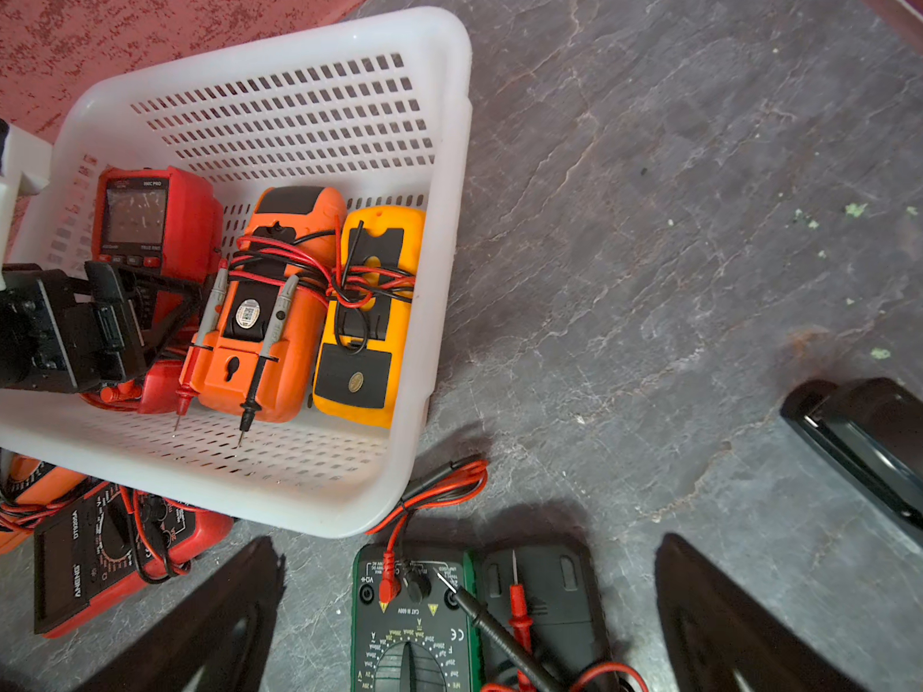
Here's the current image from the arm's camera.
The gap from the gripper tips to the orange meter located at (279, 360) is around 8.0 in.
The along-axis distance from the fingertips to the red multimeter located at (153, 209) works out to 9.1 in.
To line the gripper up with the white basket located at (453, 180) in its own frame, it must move 2.7 in up.
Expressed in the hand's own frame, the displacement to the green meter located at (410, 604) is 1.2 in left, 5.9 in down and 3.1 in forward.
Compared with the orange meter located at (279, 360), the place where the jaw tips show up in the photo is lower.
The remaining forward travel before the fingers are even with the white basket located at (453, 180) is 5.3 in.
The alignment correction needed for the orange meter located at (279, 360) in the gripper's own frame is 4.8 in left and 1.5 in down.
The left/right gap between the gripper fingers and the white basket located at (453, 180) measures 0.2 in left.
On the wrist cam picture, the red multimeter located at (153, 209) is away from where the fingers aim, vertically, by 1.6 in up.
